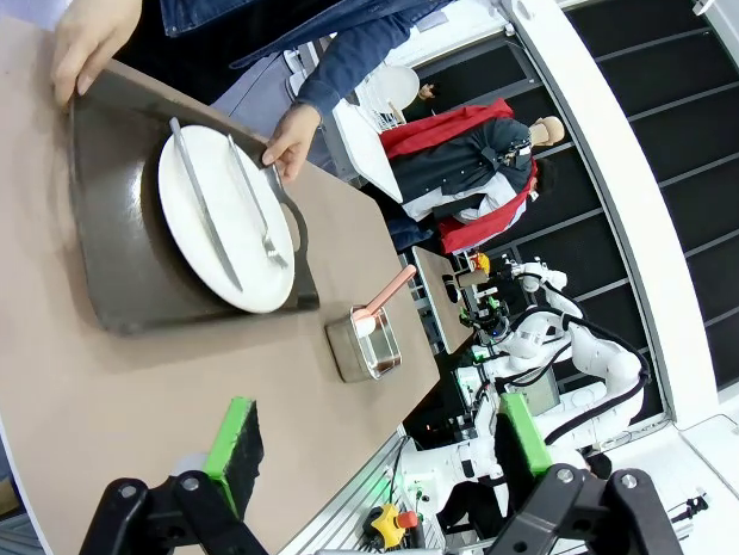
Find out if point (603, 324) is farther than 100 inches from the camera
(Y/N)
Y
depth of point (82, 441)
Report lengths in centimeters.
about 25.8 centimeters
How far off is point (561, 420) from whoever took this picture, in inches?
about 37.1 inches
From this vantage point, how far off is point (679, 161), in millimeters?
about 3762 millimeters
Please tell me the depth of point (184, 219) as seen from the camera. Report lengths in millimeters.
about 449 millimeters
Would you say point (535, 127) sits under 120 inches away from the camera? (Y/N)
Y
